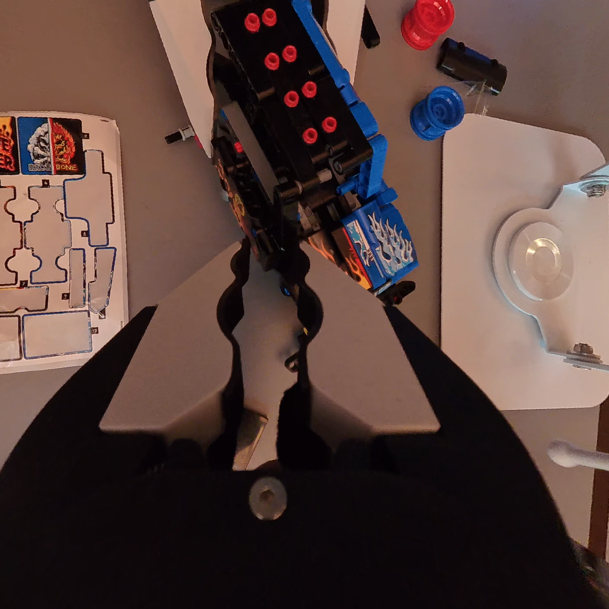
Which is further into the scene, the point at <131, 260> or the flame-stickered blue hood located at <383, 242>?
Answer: The point at <131, 260>.
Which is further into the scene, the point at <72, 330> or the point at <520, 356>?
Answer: The point at <520, 356>.
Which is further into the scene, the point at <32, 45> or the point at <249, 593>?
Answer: The point at <32, 45>.
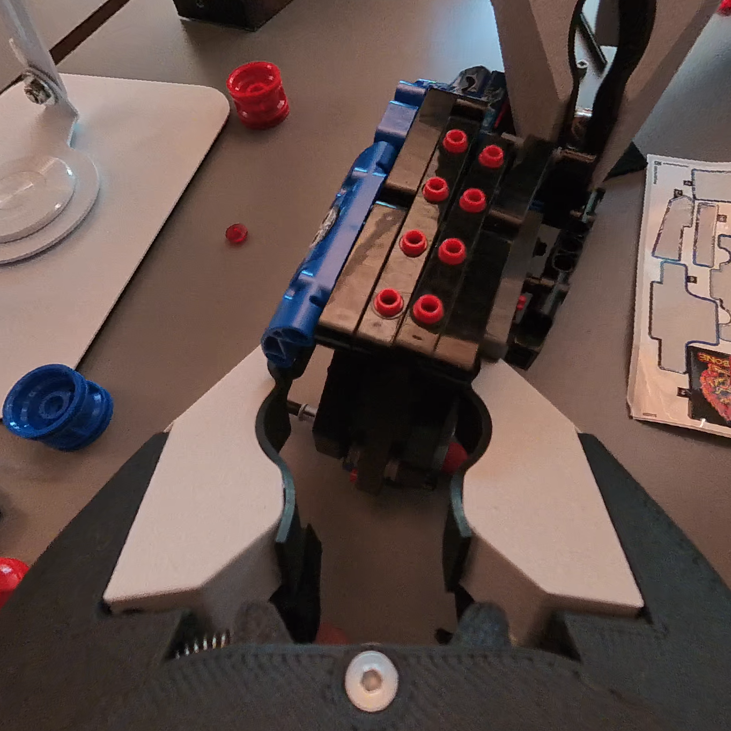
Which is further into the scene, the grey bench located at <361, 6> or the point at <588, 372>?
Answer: The grey bench located at <361, 6>.
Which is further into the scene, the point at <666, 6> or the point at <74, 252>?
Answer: The point at <74, 252>.
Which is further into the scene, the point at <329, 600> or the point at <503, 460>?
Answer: The point at <329, 600>.
